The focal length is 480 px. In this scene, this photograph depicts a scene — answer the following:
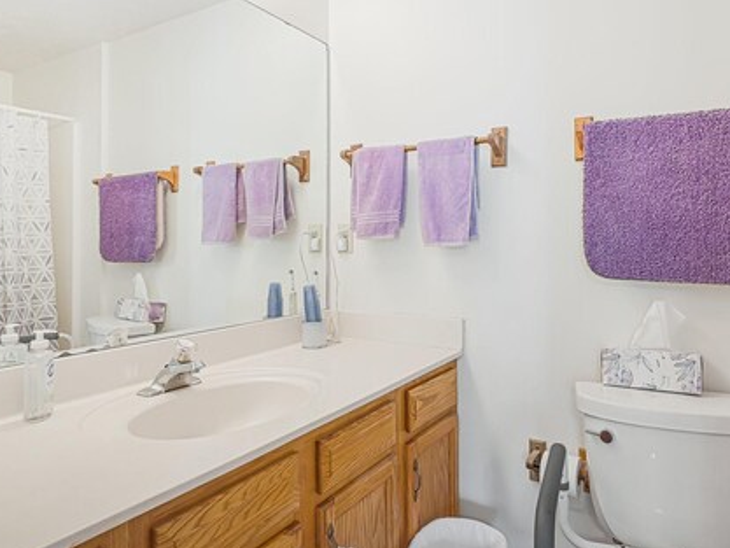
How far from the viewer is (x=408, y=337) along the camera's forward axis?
1.78 metres

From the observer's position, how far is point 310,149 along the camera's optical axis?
1.93 meters

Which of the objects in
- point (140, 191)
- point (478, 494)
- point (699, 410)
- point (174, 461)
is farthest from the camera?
point (478, 494)

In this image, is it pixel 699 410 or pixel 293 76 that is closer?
pixel 699 410

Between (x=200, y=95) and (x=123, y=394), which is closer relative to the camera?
(x=123, y=394)

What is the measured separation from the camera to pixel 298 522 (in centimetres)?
104

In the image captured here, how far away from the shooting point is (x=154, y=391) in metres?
1.25

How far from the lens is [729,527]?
1100 millimetres

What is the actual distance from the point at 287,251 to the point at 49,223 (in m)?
0.82

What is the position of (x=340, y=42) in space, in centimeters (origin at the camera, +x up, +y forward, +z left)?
(94, 194, 9)

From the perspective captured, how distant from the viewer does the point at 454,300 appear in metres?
1.69

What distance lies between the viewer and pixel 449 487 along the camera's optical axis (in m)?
1.62

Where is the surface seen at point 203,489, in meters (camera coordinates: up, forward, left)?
(-0.36, 0.84, 0.27)

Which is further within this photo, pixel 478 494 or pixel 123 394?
pixel 478 494

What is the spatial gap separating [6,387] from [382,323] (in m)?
1.12

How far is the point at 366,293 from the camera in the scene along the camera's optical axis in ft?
6.20

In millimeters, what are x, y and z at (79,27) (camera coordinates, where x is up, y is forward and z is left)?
(633, 1261, 725)

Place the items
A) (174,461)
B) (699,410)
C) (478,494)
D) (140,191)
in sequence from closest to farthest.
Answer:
(174,461), (699,410), (140,191), (478,494)

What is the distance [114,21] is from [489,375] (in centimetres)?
154

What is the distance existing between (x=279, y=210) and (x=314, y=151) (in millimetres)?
313

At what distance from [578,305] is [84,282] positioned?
139 centimetres

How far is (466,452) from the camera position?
1.69 meters

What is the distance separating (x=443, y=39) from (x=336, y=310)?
43.0 inches
